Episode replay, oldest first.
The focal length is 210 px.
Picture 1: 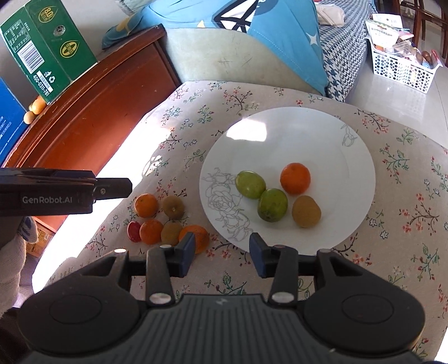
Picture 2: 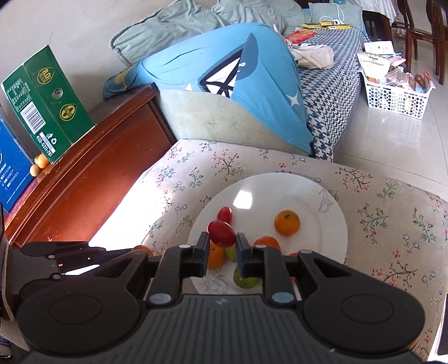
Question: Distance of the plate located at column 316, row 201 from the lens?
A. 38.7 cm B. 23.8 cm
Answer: B

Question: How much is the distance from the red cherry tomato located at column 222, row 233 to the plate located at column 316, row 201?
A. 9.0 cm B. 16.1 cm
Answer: B

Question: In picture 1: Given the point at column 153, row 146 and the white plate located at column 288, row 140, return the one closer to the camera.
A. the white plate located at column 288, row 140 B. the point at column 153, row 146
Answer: A

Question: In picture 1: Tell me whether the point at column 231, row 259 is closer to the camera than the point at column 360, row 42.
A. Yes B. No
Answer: A

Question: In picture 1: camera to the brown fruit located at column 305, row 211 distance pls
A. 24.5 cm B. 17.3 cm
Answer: B

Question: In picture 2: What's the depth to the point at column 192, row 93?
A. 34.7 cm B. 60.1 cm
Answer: A

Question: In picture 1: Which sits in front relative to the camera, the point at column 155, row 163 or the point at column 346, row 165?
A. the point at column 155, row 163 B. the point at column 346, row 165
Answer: B

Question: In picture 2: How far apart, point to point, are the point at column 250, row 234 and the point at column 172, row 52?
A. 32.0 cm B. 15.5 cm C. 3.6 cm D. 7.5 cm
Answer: A

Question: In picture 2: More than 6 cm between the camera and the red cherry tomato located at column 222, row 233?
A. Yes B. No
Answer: A

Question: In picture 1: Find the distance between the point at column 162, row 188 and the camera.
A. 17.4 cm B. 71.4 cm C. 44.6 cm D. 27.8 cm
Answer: D

